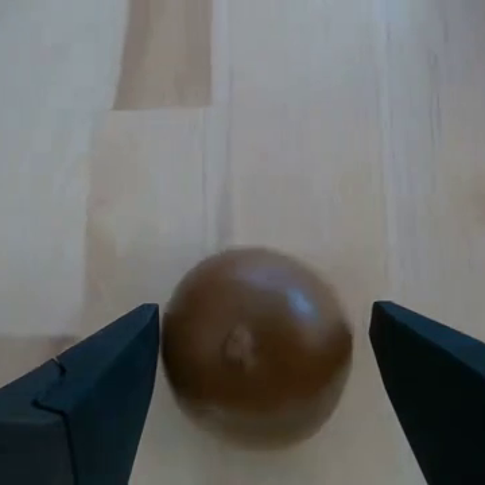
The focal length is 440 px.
Measured left/right from the fingertips, the brown rounded fruit located at column 257, row 342 sits 5 mm to the left.
